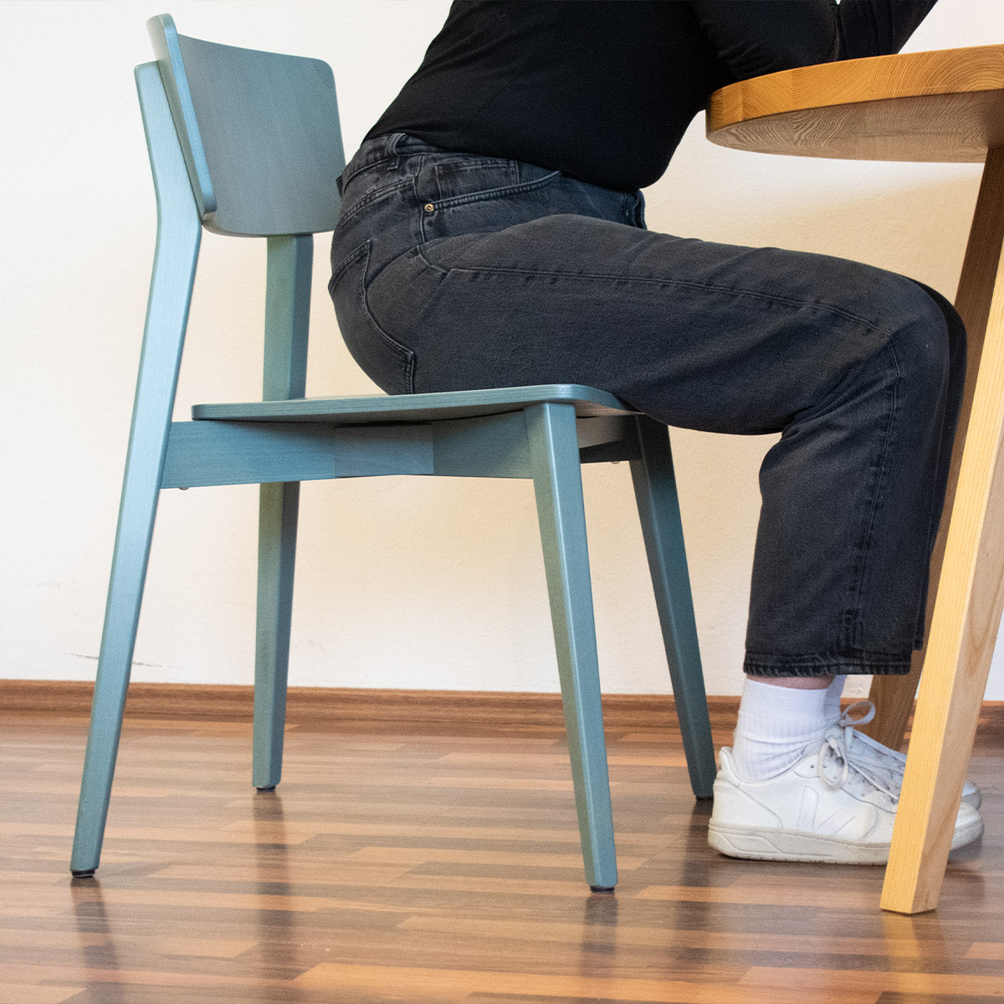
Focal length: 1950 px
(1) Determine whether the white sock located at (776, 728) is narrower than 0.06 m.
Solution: nope
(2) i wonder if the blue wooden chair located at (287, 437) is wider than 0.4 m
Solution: yep
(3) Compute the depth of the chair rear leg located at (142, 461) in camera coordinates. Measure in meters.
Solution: 1.94 m
